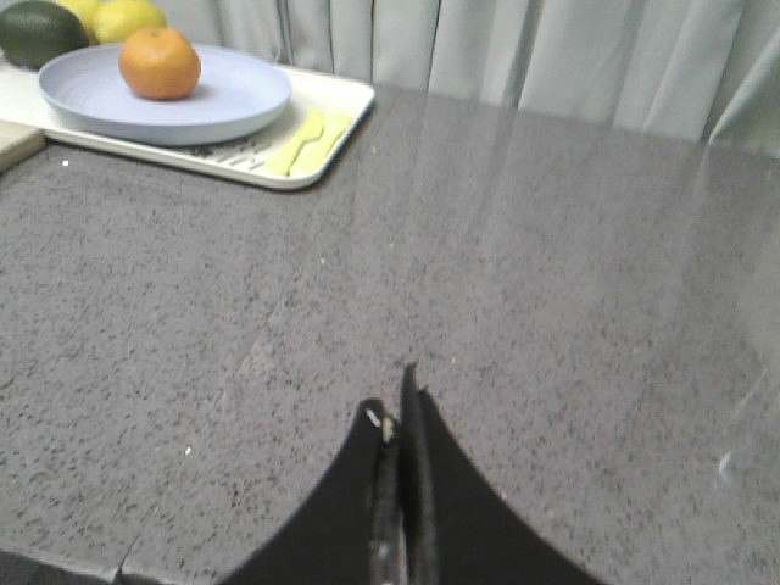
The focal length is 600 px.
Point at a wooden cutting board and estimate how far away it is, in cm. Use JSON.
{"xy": [22, 140], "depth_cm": 47.3}
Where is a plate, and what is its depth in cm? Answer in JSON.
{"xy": [241, 92], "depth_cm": 65.1}
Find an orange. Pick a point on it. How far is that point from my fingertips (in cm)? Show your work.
Where the fingertips would meet: at (401, 443), depth ≈ 11.7 cm
Orange: at (159, 60), depth ≈ 55.7 cm
Ahead = object depth - fingertip depth = 55.7 - 11.7 = 44.0 cm
Right of the fingertips ≈ -21.2 cm
Down from the fingertips ≈ -23.3 cm
Total distance = √(ahead² + right² + down²) = √(44.0² + (-21.2)² + (-23.3)²) = 54.1 cm
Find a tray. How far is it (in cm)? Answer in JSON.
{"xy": [237, 159], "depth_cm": 52.0}
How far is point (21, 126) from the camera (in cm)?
48.9
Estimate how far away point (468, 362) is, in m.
0.35
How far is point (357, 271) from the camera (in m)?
0.41
